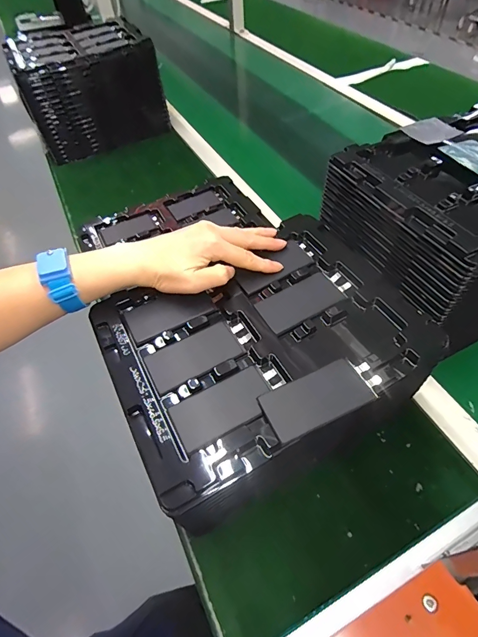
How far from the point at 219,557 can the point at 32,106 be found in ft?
2.69

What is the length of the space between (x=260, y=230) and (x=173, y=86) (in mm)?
971

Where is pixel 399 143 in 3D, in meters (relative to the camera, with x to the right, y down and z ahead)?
(0.193, -0.210, 0.437)

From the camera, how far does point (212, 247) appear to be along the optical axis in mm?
357

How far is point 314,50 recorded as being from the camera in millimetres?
1322

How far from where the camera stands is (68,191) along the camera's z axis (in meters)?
0.76

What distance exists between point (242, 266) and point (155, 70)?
0.62m

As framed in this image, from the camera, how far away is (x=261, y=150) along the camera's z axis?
121.0 centimetres

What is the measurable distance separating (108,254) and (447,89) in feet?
3.45

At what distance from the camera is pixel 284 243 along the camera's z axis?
0.41 meters

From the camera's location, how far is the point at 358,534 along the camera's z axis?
0.36 meters

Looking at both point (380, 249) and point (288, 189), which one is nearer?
point (380, 249)

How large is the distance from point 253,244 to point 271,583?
33.0 centimetres

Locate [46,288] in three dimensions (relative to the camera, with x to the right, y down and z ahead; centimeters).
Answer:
(-17.1, -2.7, 32.9)

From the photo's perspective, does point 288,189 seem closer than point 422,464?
No

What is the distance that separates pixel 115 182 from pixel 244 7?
3.292 feet

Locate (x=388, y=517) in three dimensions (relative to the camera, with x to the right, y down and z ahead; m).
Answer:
(0.149, 0.198, 0.372)

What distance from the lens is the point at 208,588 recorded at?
35.2cm

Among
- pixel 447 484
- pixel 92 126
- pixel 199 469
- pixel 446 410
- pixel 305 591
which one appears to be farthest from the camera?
pixel 92 126

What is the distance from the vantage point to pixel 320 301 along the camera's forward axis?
36.5 centimetres

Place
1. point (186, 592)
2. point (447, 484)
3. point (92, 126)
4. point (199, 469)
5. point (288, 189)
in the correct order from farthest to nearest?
1. point (288, 189)
2. point (92, 126)
3. point (186, 592)
4. point (447, 484)
5. point (199, 469)

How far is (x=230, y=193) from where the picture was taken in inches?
24.69
